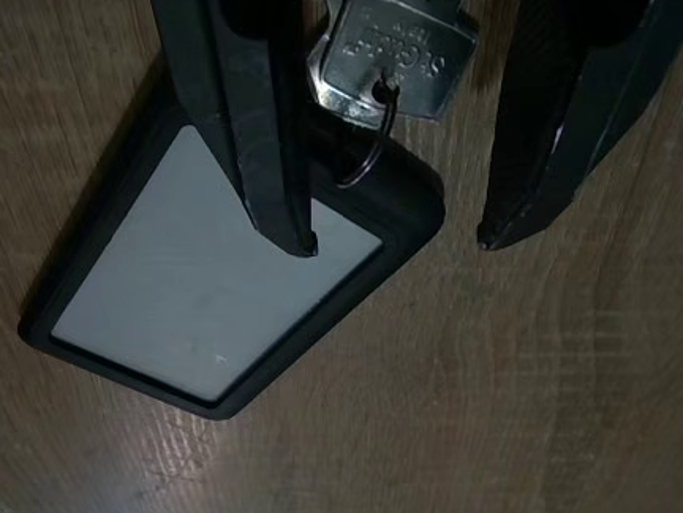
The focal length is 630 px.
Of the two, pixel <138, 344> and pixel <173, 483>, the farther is pixel <173, 483>.
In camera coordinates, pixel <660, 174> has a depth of 14 cm.
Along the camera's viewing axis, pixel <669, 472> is 22 cm out.
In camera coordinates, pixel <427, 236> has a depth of 14 cm.
